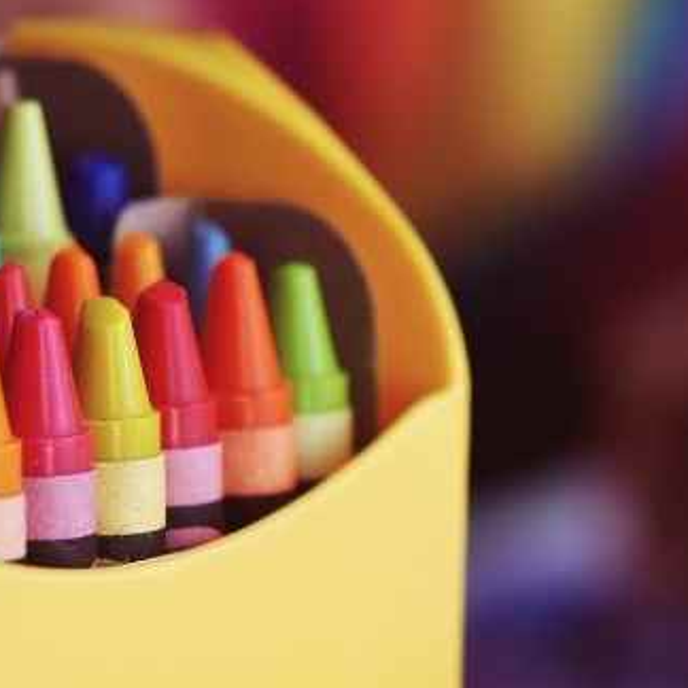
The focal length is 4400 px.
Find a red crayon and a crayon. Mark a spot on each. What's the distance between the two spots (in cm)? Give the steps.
Red crayon: pixel (181, 415), depth ≈ 47.1 cm
Crayon: pixel (247, 396), depth ≈ 47.9 cm
Offset in the image plane ≈ 0.7 cm
Depth offset = 47.9 − 47.1 = 0.8 cm
Distance = √(offset in the image plane² + depth offset²) = √(0.7² + 0.8²) = 1.1 cm
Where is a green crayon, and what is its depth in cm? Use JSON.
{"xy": [313, 372], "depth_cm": 48.9}
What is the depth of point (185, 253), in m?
0.500
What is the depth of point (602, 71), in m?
0.520
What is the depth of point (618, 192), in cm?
52.1
